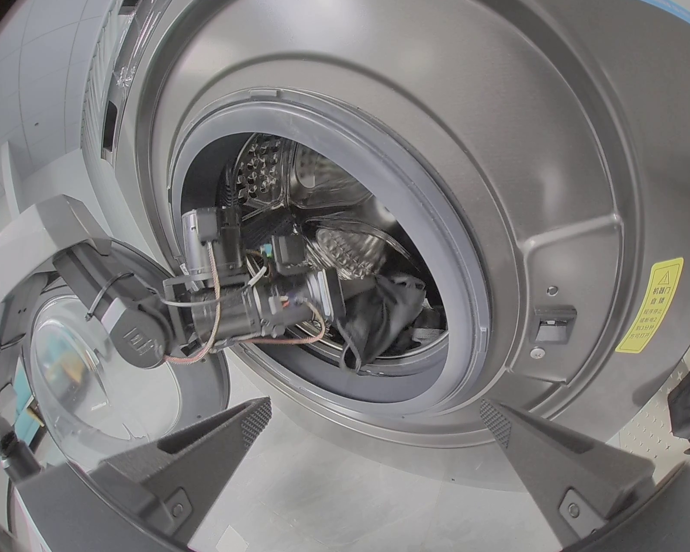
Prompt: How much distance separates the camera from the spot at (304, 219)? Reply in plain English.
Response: The spot at (304, 219) is at a depth of 52.9 centimeters.

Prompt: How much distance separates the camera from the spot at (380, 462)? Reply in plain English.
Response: The spot at (380, 462) is at a depth of 40.8 centimeters.

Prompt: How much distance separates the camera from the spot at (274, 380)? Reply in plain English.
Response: The spot at (274, 380) is at a depth of 35.7 centimeters.

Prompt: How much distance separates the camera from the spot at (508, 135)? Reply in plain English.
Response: The spot at (508, 135) is at a depth of 5.7 centimeters.

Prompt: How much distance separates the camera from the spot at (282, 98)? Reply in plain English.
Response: The spot at (282, 98) is at a depth of 8.8 centimeters.

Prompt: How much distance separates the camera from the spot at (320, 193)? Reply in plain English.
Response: The spot at (320, 193) is at a depth of 47.2 centimeters.

